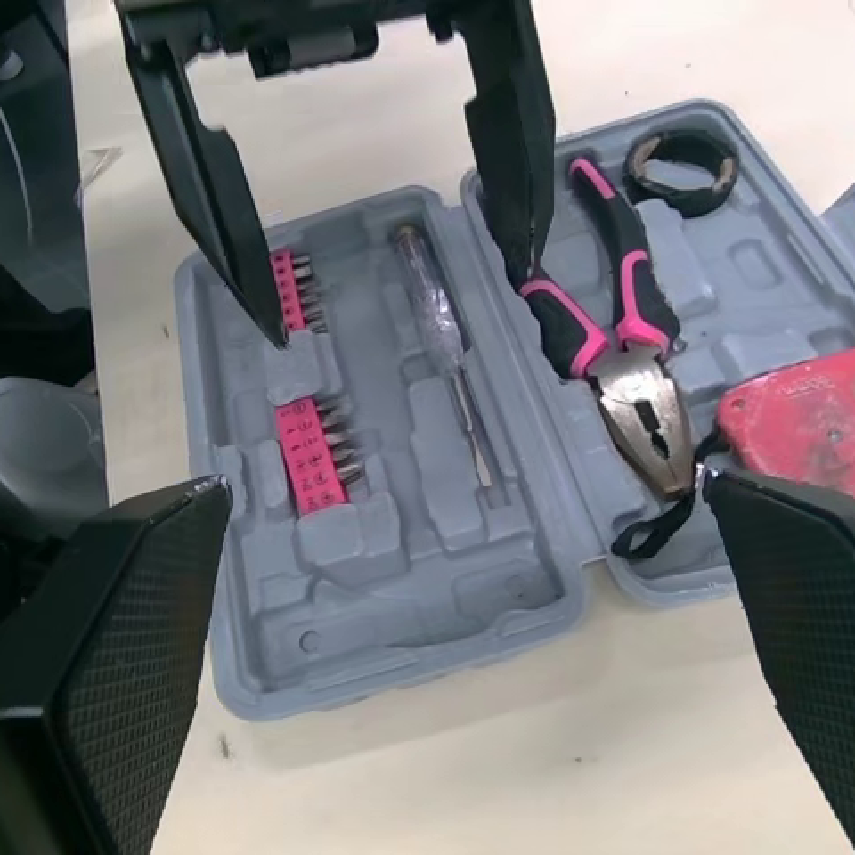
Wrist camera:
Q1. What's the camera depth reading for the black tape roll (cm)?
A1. 29.7 cm

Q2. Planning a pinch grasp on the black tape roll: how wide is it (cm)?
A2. 4.5 cm

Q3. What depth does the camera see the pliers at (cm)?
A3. 24.0 cm

